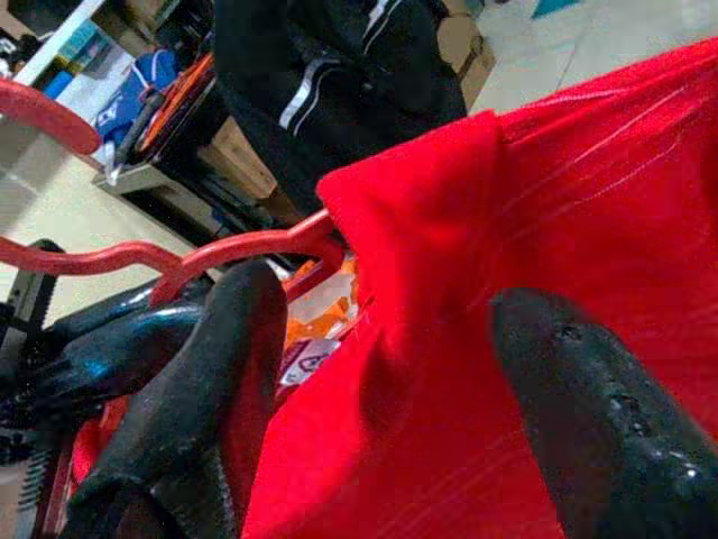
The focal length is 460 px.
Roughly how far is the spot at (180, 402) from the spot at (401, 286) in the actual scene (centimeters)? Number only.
6.6
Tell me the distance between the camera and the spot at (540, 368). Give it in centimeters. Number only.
7.8
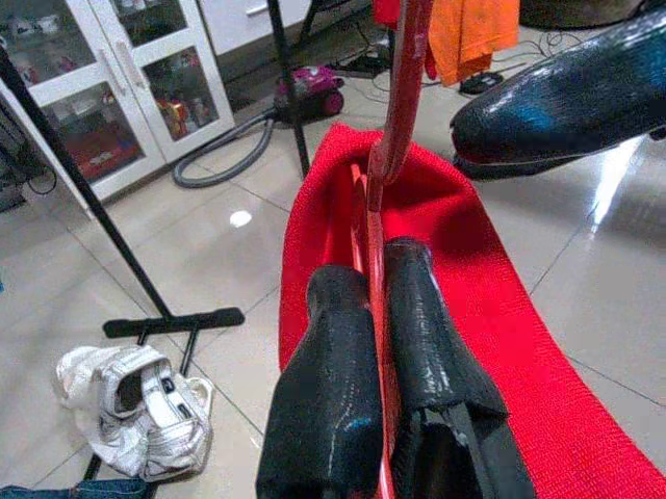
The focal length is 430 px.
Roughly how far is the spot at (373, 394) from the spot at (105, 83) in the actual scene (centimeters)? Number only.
162.9
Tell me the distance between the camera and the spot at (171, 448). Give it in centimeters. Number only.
77.9
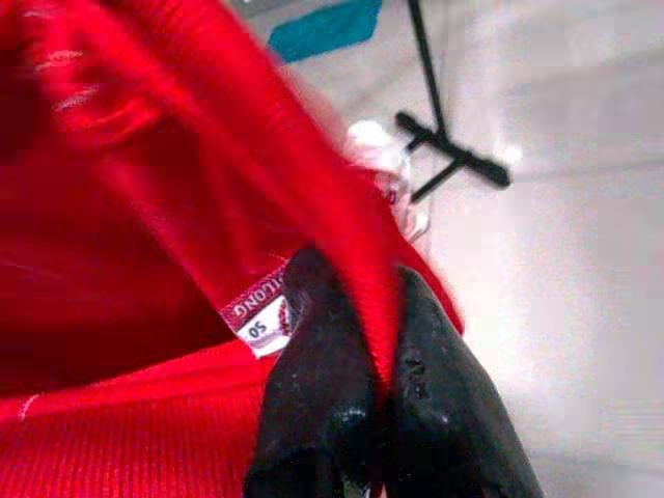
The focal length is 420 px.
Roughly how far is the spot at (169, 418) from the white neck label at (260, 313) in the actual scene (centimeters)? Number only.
3.3
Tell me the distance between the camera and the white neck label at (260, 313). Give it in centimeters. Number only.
11.5
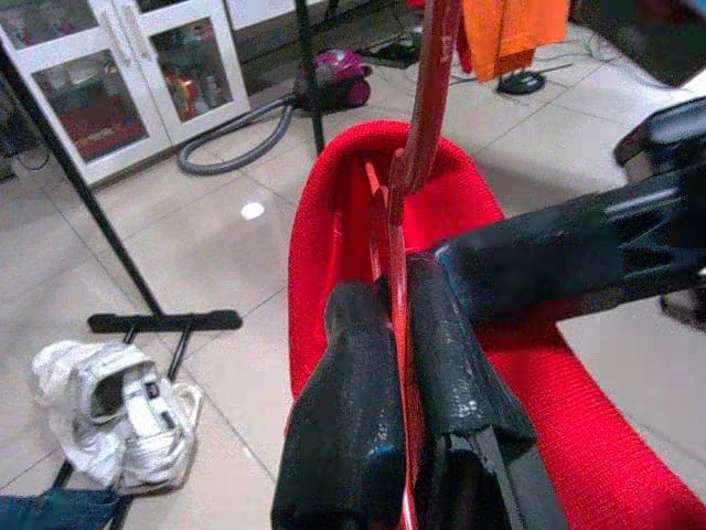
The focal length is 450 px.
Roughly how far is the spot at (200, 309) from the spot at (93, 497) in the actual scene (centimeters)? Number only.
44.4
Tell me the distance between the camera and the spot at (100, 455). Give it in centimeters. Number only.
84.1
